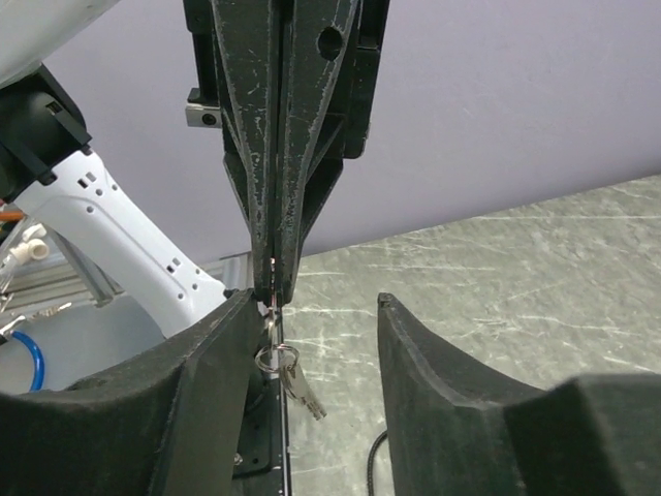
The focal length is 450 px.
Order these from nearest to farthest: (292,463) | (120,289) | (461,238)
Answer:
1. (292,463)
2. (461,238)
3. (120,289)

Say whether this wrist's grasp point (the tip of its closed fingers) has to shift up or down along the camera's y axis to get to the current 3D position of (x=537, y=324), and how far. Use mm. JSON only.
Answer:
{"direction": "down", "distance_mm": 77}

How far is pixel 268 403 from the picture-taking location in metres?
0.53

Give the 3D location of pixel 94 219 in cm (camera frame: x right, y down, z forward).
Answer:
(-20.0, -2.4, 37.8)

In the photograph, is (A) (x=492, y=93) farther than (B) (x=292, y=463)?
Yes

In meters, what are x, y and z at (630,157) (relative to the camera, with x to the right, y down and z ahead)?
(0.519, -0.156, 0.765)

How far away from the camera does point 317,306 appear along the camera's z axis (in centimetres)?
65.4

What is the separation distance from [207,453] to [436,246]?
0.65m

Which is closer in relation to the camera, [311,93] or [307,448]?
[311,93]

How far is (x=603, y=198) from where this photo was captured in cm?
72.1

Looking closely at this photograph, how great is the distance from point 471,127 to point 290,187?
2.046 ft

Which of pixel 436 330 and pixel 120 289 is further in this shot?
pixel 120 289

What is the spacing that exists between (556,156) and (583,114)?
0.07 m

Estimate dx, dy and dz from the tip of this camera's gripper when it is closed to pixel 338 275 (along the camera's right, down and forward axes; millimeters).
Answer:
(17, 24, 549)

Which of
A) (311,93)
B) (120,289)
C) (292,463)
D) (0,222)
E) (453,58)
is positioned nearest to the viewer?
(311,93)

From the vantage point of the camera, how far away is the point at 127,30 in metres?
0.56

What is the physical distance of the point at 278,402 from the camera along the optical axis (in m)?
0.53

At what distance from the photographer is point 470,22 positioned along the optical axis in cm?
60.3

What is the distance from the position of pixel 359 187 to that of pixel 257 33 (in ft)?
1.96

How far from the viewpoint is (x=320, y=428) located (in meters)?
0.50

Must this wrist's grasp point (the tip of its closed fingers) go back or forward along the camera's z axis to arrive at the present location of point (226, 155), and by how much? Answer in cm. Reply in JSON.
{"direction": "forward", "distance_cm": 3.8}

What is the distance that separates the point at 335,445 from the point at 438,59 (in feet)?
1.71

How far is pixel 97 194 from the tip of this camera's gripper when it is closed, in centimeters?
30.9

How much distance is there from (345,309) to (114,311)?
1.268ft

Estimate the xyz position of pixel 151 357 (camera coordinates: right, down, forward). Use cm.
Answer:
(-3.6, 2.2, 9.0)

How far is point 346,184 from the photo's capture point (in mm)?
721

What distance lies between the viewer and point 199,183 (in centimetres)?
69.6
